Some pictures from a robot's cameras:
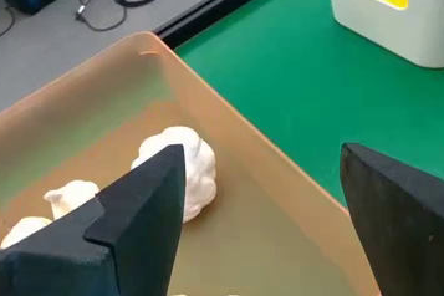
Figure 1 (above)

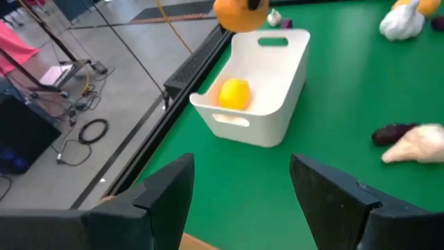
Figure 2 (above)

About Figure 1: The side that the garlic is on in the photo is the left.
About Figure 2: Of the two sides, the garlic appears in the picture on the right.
